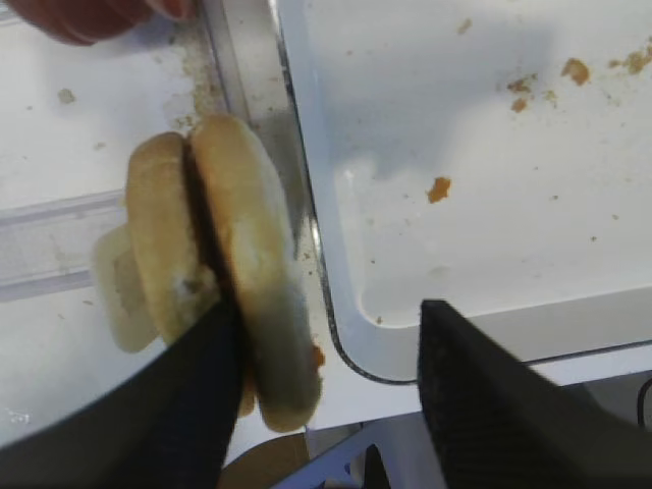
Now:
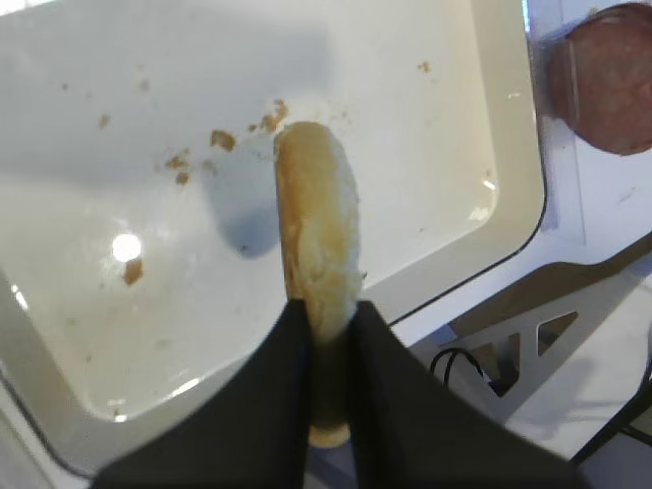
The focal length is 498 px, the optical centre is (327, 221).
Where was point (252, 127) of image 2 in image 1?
[613, 63]
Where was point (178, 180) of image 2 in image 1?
[514, 107]
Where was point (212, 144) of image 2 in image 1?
[563, 73]
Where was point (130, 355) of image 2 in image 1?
[408, 270]
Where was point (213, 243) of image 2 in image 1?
[523, 183]
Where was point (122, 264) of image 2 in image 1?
[432, 180]
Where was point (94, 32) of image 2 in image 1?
out of view
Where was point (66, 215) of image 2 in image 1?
[400, 118]
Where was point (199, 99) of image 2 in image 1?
[569, 19]
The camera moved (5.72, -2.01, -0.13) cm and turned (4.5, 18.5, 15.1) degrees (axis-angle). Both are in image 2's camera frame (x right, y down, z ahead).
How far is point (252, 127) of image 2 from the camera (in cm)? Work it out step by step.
Match in image 1: (613, 63)
Lens distortion: small
With the camera's turn undone = (613, 63) rotated by (-4.5, -18.5, -15.1) degrees = (387, 78)
Disparity in x = 387 - 252 = 135 px
Pixels from centre = 387 - 327 = 60 px
Depth = (focal length * move right - pixels from centre * move ahead) / disparity = (498 * 5.72 - 60 * (-0.13)) / 135 = (2848.56 - (-7.8)) / 135 = 2856.36 / 135 = 21.2 cm
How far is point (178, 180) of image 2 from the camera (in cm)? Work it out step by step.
Match in image 1: (514, 107)
Lens distortion: small
With the camera's turn undone = (514, 107) rotated by (-4.5, -18.5, -15.1) degrees = (317, 131)
Disparity in x = 317 - 178 = 139 px
Pixels from centre = 317 - 327 = -10 px
Depth = (focal length * move right - pixels from centre * move ahead) / disparity = (498 * 5.72 - (-10) * (-0.13)) / 139 = (2848.56 - 1.3) / 139 = 2847.26 / 139 = 20.5 cm
